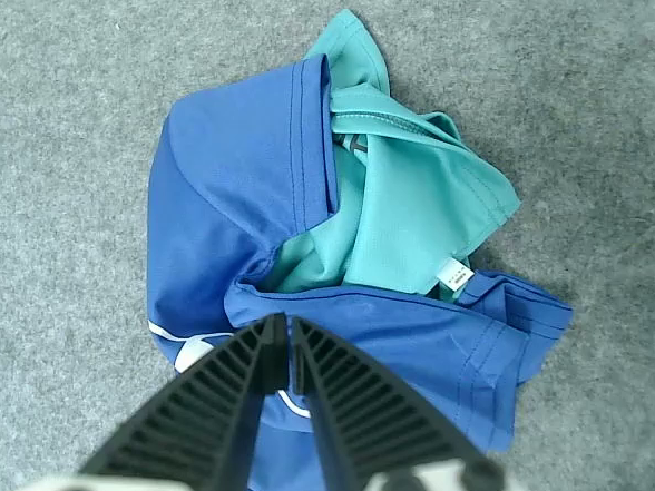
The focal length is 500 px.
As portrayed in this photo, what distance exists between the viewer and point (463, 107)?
296mm

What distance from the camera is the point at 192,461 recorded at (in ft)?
0.273

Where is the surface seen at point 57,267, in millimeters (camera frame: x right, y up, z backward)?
(-194, -16, -358)

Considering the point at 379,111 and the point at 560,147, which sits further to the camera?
the point at 560,147

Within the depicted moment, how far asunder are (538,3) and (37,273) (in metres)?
0.374

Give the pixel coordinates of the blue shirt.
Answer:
(241,208)

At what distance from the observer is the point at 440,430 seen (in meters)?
0.090

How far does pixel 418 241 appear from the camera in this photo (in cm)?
25.7

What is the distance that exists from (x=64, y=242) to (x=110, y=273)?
46 mm

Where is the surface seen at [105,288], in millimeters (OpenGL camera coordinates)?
(-154, -30, -346)

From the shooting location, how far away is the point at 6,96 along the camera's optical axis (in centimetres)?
38.4

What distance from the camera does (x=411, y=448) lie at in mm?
86

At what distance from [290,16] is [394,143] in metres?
0.137

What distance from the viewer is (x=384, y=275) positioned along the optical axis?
0.265m

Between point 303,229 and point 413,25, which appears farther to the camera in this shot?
point 413,25

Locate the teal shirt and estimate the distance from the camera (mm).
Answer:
[407,217], 257 mm

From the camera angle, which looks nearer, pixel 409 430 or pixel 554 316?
pixel 409 430

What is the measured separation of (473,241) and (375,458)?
193 mm

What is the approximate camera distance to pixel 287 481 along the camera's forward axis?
0.285 metres
